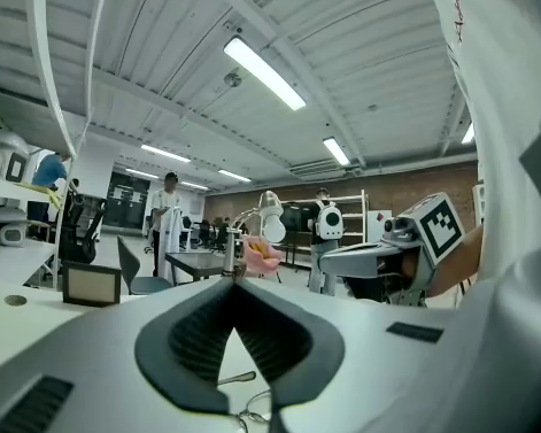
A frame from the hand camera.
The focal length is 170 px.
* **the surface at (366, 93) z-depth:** 2.02 meters
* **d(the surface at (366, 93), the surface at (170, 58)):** 2.69 meters
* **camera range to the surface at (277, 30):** 1.06 meters
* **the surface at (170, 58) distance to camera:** 1.30 meters
